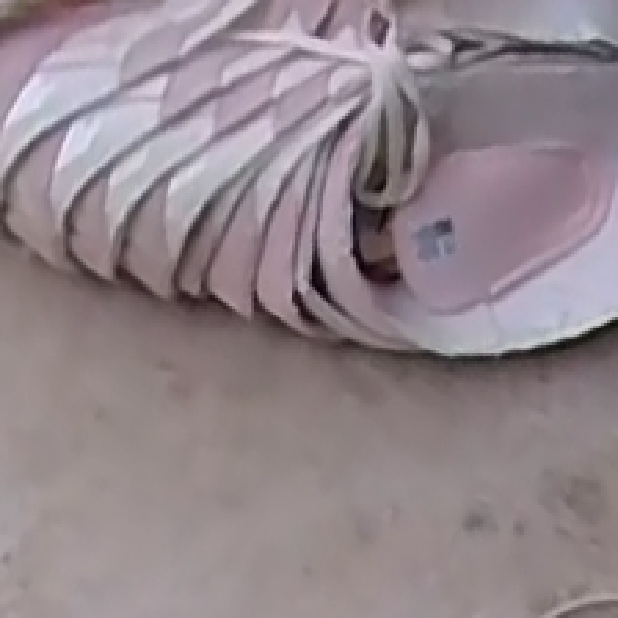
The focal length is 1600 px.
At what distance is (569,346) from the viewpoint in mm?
870

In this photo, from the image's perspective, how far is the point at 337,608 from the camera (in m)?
0.79

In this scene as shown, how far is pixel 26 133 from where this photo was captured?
0.80 m

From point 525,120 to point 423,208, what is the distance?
7.1cm

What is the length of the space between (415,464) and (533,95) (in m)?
0.20

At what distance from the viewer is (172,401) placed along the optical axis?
87.0 cm

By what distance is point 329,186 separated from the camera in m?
0.79

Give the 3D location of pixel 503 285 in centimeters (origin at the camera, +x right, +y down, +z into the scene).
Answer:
(10.7, -1.3, 87.5)

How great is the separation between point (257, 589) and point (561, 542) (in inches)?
6.16

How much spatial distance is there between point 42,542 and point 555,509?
10.32 inches

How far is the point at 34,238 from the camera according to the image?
85.2 centimetres

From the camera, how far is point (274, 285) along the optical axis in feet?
2.73

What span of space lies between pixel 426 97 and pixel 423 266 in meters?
0.10

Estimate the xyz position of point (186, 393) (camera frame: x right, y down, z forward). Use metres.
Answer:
(-0.066, 0.045, 0.874)

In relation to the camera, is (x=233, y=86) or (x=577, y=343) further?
(x=577, y=343)

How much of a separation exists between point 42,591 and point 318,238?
221 millimetres

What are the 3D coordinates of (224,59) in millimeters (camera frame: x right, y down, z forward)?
(-42, -126, 805)

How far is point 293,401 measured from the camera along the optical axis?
0.87 m

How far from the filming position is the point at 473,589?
803 millimetres
